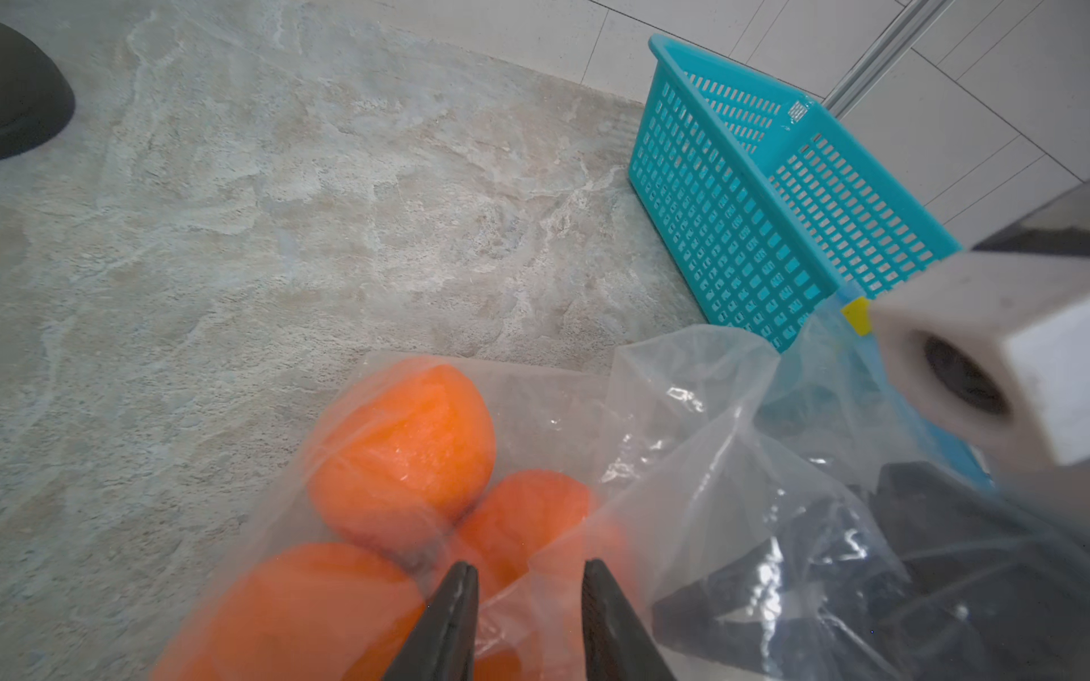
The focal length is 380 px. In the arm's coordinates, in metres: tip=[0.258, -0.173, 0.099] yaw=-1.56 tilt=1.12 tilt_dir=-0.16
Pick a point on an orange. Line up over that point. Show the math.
Orange: at (406, 450)
Where the gripper would land: (457, 604)
Offset right in the picture ≈ -0.034 m
Offset up in the picture ≈ 0.044 m
Picture right, in the arm's axes = (cos(yaw), sin(yaw)) = (cos(-1.56), sin(-1.56)) = (0.011, -1.000)
Picture up, in the arm's axes = (-sin(yaw), cos(yaw)) = (1.000, 0.011)
Move = offset right × picture right + offset up × picture up = -0.034 × (0.011, -1.000) + 0.044 × (1.000, 0.011) = (0.044, 0.034) m
Target = tip + move = (0.258, -0.173) + (0.044, 0.034) = (0.302, -0.139) m
Distance to move = √(0.044² + 0.034²) = 0.056 m
Already lined up (within 0.02 m)? 0.056 ≥ 0.02, so no
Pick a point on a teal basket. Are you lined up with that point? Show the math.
Teal basket: at (781, 214)
Where the gripper would land: (457, 604)
Offset right in the picture ≈ 0.162 m
Offset up in the picture ≈ 0.193 m
Picture right, in the arm's axes = (cos(yaw), sin(yaw)) = (cos(-1.56), sin(-1.56)) = (0.011, -1.000)
Picture up, in the arm's axes = (-sin(yaw), cos(yaw)) = (1.000, 0.011)
Move = offset right × picture right + offset up × picture up = 0.162 × (0.011, -1.000) + 0.193 × (1.000, 0.011) = (0.195, -0.160) m
Target = tip + move = (0.258, -0.173) + (0.195, -0.160) = (0.453, -0.333) m
Distance to move = √(0.195² + (-0.160)²) = 0.252 m
Lined up (within 0.02 m)? 0.252 ≥ 0.02, so no
